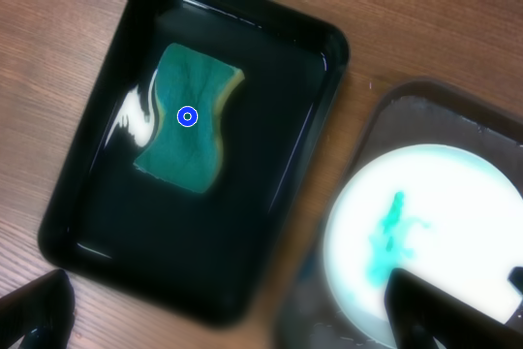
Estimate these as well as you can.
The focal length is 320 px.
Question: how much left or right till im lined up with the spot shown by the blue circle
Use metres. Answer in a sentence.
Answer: I need to move sideways to line up with the spot shown by the blue circle, and the move is 0.035 m left.

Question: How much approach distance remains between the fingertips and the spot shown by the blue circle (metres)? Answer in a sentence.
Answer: Projected onto the approach axis, the distance from the fingertips to the spot shown by the blue circle comes to 0.186 m.

